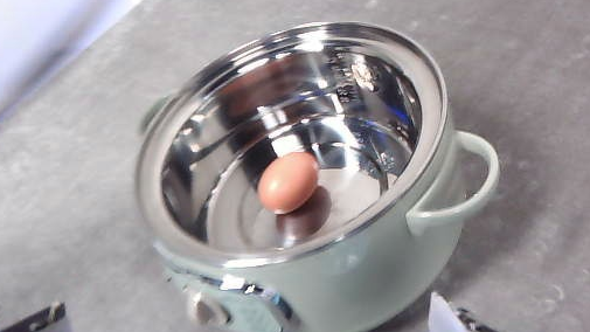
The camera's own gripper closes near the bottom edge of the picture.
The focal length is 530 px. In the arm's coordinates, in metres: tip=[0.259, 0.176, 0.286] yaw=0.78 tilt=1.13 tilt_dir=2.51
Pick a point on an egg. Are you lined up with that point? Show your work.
Egg: pixel (287, 182)
Going straight down, the gripper lands: below the image
Gap right in the image ≈ -0.027 m
Gap up in the image ≈ 0.227 m
Image right, in the arm's axes = (cos(yaw), sin(yaw)) = (cos(0.78), sin(0.78)) = (0.711, 0.703)
Image up, in the arm's axes = (-sin(yaw), cos(yaw)) = (-0.703, 0.711)
Move = gap right × image right + gap up × image up = -0.027 × (0.711, 0.703) + 0.227 × (-0.703, 0.711) = (-0.179, 0.142) m
New position = tip + move = (0.259, 0.176) + (-0.179, 0.142) = (0.080, 0.318) m
Length of the move = √((-0.179)² + 0.142²) = 0.228 m
Lined up (within 0.02 m)? 0.228 ≥ 0.02, so no
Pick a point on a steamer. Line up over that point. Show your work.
Steamer: pixel (340, 276)
Going straight down, the gripper lands: below the image
Gap right in the image ≈ 0.006 m
Gap up in the image ≈ 0.121 m
Image right, in the arm's axes = (cos(yaw), sin(yaw)) = (cos(0.78), sin(0.78)) = (0.711, 0.703)
Image up, in the arm's axes = (-sin(yaw), cos(yaw)) = (-0.703, 0.711)
Move = gap right × image right + gap up × image up = 0.006 × (0.711, 0.703) + 0.121 × (-0.703, 0.711) = (-0.081, 0.090) m
New position = tip + move = (0.259, 0.176) + (-0.081, 0.090) = (0.178, 0.266) m
Length of the move = √((-0.081)² + 0.090²) = 0.121 m
Lined up before moving (within 0.02 m)? 0.121 ≥ 0.02, so no
